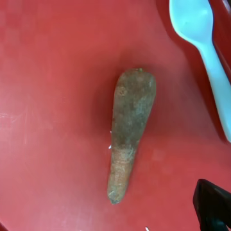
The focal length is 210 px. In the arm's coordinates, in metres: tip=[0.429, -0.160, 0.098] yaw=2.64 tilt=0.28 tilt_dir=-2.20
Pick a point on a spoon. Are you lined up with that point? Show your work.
Spoon: at (213, 64)
Going straight down, the gripper lands at: (89, 132)
Error right in the picture ≈ 0.107 m
Error up in the picture ≈ 0.063 m
Picture right, in the arm's axes = (cos(yaw), sin(yaw)) = (cos(2.64), sin(2.64)) = (-0.877, 0.481)
Picture up, in the arm's axes = (-sin(yaw), cos(yaw)) = (-0.481, -0.877)
Move = error right × picture right + error up × picture up = 0.107 × (-0.877, 0.481) + 0.063 × (-0.481, -0.877) = (-0.124, -0.004) m
New position = tip + move = (0.429, -0.160) + (-0.124, -0.004) = (0.305, -0.164) m
Distance to move = √((-0.124)² + (-0.004)²) = 0.124 m
Lined up (within 0.02 m)? 0.124 ≥ 0.02, so no
